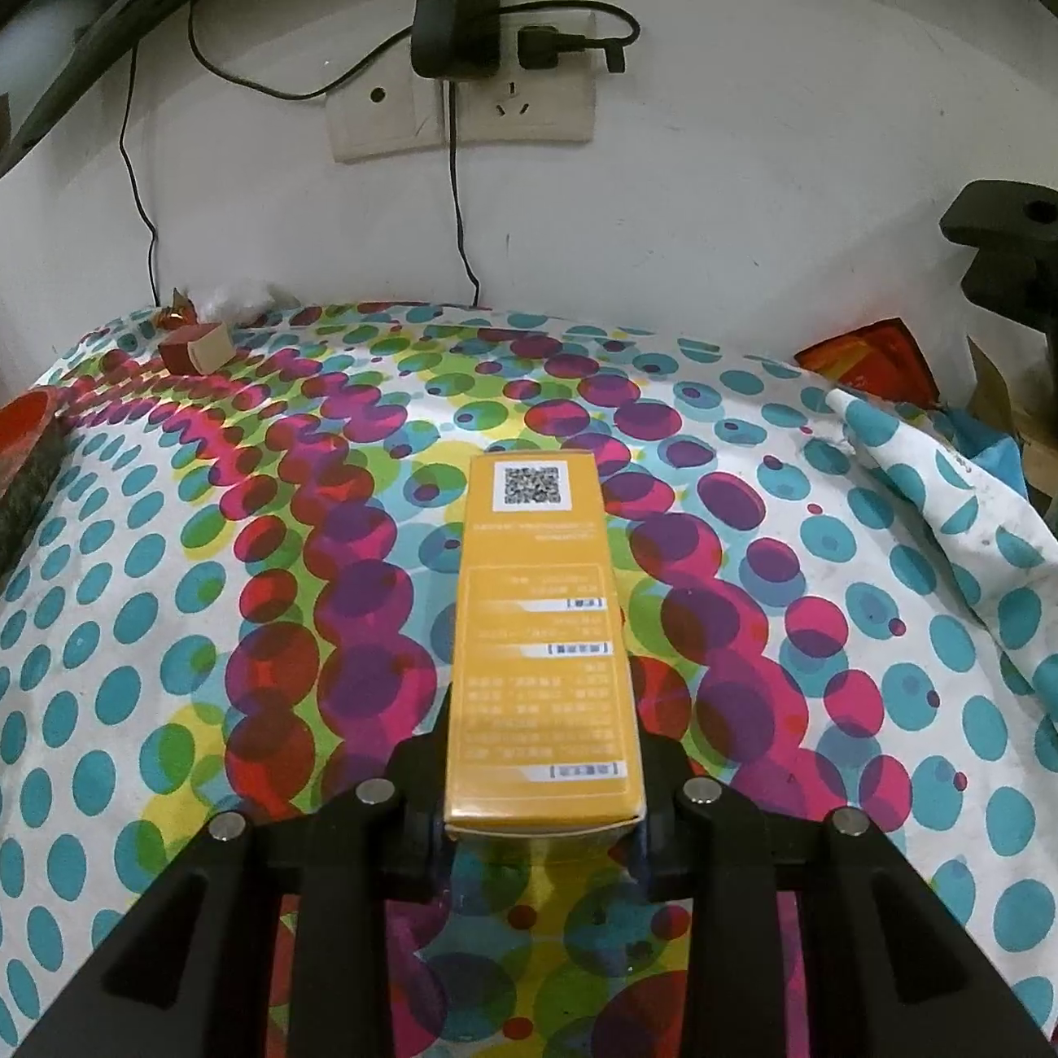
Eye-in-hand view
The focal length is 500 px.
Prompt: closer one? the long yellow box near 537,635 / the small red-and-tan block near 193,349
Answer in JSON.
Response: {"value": "long yellow box"}

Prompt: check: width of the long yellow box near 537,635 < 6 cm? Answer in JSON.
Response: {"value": true}

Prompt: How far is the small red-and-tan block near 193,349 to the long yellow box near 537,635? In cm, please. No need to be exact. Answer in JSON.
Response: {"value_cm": 33}

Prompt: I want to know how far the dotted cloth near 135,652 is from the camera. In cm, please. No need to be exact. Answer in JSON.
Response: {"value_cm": 14}

